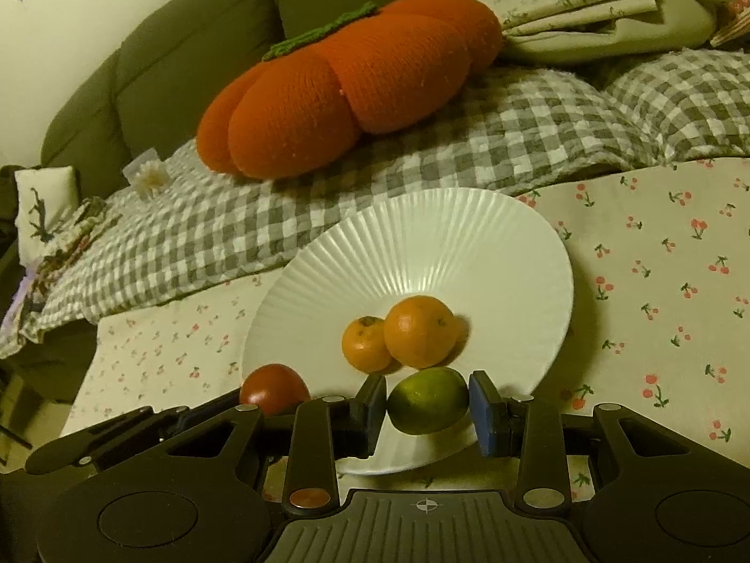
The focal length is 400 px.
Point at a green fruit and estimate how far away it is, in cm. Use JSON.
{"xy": [431, 400], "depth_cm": 13.0}
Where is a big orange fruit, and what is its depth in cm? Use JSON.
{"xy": [420, 330], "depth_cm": 21.5}
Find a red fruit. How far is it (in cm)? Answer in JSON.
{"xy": [274, 387], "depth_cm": 18.1}
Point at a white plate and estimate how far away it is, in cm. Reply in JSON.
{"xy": [476, 250], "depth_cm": 26.7}
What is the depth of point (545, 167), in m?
0.29
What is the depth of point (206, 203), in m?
0.40
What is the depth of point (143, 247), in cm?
41.4
